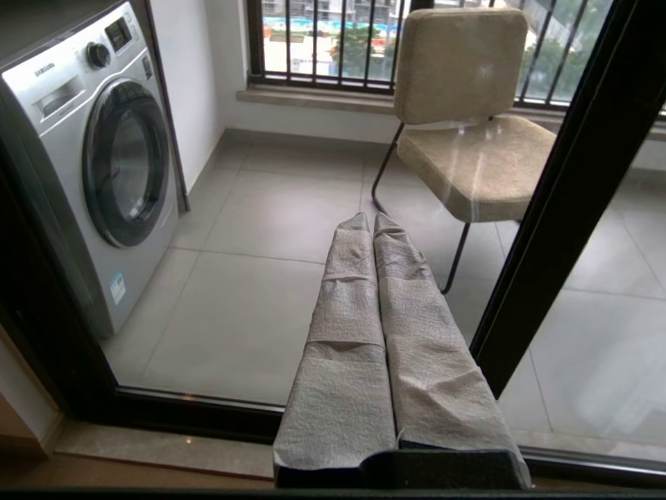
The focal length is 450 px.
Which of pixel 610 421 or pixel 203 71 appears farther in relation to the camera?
pixel 203 71

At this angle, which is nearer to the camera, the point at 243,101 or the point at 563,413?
the point at 563,413

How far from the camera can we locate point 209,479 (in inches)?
42.13

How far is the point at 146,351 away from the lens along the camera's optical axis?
1.359 metres

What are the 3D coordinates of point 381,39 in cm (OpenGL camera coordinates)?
(21.1, 91.3, -198.3)

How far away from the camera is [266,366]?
4.401 feet

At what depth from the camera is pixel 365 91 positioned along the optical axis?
82.77 inches

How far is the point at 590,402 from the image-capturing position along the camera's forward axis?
1307mm

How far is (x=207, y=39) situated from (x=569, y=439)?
6.263 ft

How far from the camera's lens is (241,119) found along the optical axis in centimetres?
215.1

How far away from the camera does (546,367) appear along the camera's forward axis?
138.3 cm

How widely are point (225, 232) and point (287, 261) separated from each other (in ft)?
0.925

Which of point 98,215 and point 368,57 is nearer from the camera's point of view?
point 98,215

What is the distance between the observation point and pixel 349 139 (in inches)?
85.27

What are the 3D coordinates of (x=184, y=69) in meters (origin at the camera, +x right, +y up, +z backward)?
(-0.538, 0.655, -1.654)

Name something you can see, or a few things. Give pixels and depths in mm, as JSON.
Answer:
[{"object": "door sill", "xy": [165, 448], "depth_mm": 1117}, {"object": "door post", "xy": [581, 174], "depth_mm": 591}]

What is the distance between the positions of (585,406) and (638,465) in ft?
0.621

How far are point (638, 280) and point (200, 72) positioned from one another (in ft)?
6.058
